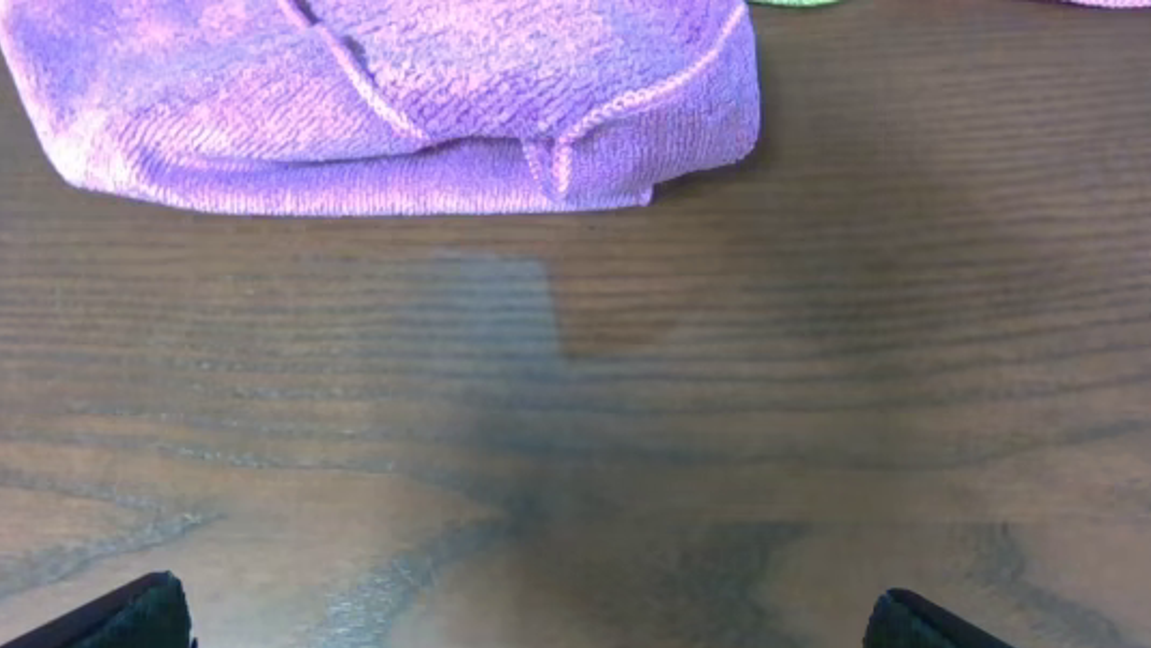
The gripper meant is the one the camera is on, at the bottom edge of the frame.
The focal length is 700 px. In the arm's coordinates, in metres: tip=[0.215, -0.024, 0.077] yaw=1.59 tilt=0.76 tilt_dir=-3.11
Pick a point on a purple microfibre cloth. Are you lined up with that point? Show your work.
Purple microfibre cloth: at (216, 106)
Spot straight below the gripper: (528, 634)
Gap right in the image ≈ -0.084 m
Gap up in the image ≈ 0.134 m
Image right, in the arm's axes = (cos(yaw), sin(yaw)) = (cos(1.59), sin(1.59)) = (-0.019, 1.000)
Image up, in the arm's axes = (-sin(yaw), cos(yaw)) = (-1.000, -0.019)
Move = gap right × image right + gap up × image up = -0.084 × (-0.019, 1.000) + 0.134 × (-1.000, -0.019) = (-0.132, -0.087) m
Target = tip + move = (0.215, -0.024) + (-0.132, -0.087) = (0.083, -0.111) m
Distance to move = √((-0.132)² + (-0.087)²) = 0.158 m
Lined up (within 0.02 m)? 0.158 ≥ 0.02, so no
